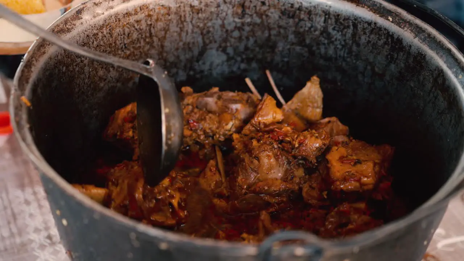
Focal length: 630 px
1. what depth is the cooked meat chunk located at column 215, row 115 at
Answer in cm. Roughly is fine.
54
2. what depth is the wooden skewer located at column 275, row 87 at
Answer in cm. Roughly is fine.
57
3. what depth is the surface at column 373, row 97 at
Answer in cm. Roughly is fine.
54
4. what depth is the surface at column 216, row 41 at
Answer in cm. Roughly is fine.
55
